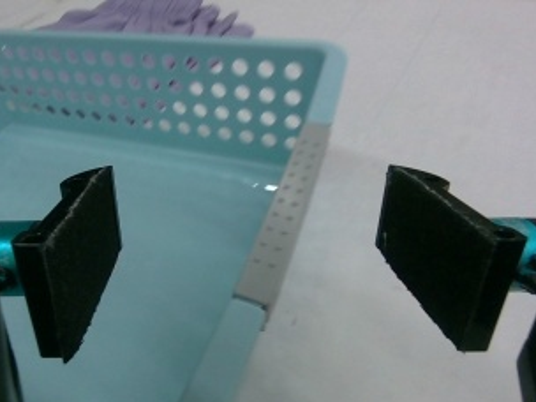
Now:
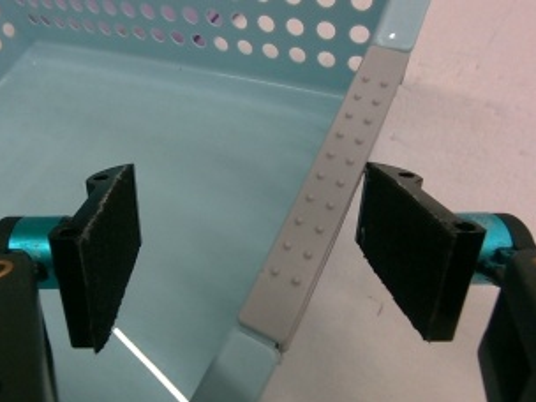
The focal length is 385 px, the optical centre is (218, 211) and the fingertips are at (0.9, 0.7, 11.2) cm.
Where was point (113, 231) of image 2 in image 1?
[86, 237]
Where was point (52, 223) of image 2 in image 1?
[22, 228]
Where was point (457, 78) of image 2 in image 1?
[355, 144]
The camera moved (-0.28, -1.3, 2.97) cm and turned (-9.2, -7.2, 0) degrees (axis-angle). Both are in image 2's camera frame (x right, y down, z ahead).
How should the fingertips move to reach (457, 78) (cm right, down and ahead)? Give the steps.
Match in image 1: (355, 144)
Lens distortion: small
Without the rotation = (355, 144) rotated by (9.2, 7.2, 0) degrees = (420, 72)
Parallax in x = 420 − 457 = -37 px
Pixels from centre = 420 − 218 = 202 px
Depth = (focal length × move right − pixels from centre × move ahead) ÷ parallax = (385 × (-0.28) − 202 × 2.97) ÷ (-37) = (-107.8 − 599.94) ÷ (-37) = -707.74 ÷ (-37) = 19.1 cm
Right of the camera ≈ 12.0 cm
Down from the camera ≈ -6.7 cm
From the fingertips = (right, down, depth) − fingertips = (12.0, -6.7, 19.1) − (0.9, 0.7, 11.2) = (11.1, -7.4, 7.9) cm
Would closing now pinch that exact spot? no
